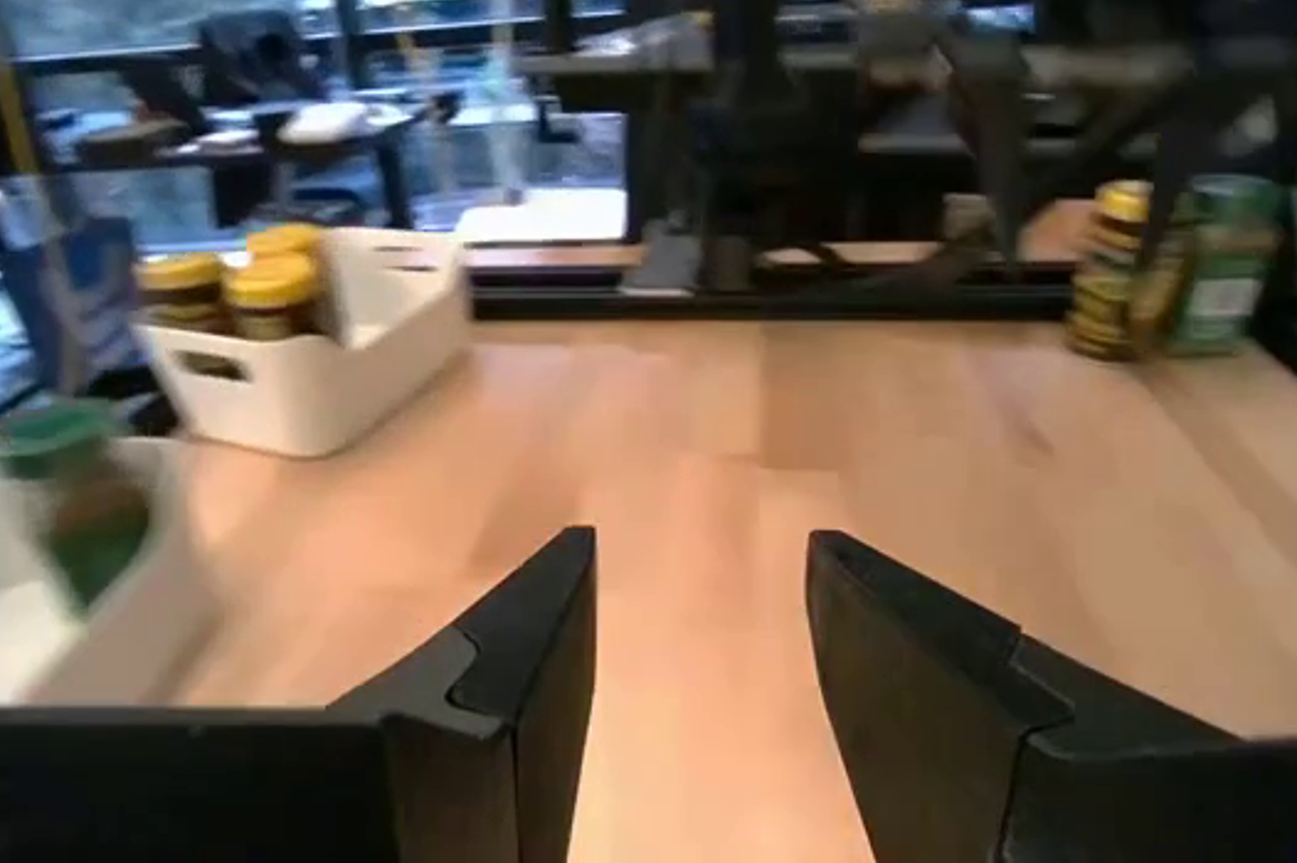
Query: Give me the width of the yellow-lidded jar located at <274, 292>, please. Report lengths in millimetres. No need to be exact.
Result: approximately 50 millimeters
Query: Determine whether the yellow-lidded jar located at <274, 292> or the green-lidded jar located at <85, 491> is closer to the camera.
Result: the green-lidded jar
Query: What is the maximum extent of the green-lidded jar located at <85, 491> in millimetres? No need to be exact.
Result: approximately 69 millimeters
